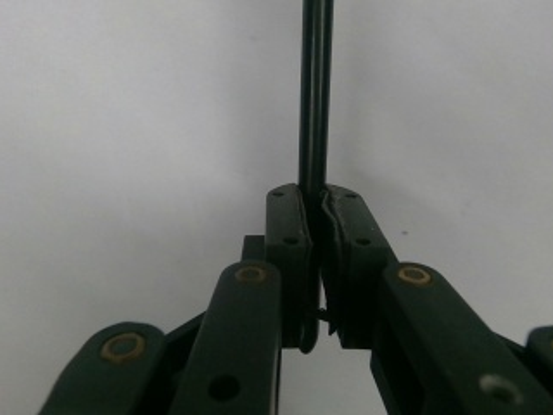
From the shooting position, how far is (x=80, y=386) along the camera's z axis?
1.97 inches

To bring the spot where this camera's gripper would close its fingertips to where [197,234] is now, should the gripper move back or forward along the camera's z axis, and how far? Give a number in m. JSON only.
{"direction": "forward", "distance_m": 0.020}

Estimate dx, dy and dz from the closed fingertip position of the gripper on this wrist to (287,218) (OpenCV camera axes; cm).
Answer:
(-0.8, -0.6, -2.5)

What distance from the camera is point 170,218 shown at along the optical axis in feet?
0.429

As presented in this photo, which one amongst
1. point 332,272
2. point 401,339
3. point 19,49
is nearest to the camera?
point 401,339

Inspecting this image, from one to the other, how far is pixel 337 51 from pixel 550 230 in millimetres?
100

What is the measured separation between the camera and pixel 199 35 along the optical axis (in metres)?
0.121

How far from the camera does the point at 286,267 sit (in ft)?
0.255

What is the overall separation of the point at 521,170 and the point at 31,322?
184 mm

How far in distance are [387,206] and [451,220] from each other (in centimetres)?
2.4

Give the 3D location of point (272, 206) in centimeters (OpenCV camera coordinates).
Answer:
(-0.1, 0.0, 9.3)

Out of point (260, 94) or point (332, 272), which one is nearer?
point (332, 272)

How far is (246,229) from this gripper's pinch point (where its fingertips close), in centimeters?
2.9

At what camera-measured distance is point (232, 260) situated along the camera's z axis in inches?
5.27

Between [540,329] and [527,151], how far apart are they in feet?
0.297

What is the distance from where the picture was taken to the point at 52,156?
0.126 m

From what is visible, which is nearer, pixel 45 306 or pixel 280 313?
pixel 280 313

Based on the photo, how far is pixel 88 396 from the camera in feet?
0.159

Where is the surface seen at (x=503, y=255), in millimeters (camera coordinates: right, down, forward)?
(83, 17, 135)

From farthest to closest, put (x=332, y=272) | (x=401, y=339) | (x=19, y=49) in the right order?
(x=19, y=49)
(x=332, y=272)
(x=401, y=339)

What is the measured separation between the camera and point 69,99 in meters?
0.123

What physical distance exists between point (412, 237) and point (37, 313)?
13.8 cm

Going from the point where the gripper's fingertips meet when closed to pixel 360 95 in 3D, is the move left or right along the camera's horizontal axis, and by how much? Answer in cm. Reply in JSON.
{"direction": "right", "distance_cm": 1.8}

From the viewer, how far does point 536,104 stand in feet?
0.416

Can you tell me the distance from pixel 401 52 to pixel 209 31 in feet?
0.207

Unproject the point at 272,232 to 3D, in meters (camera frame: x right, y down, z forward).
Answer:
(-0.001, 0.005, 0.081)
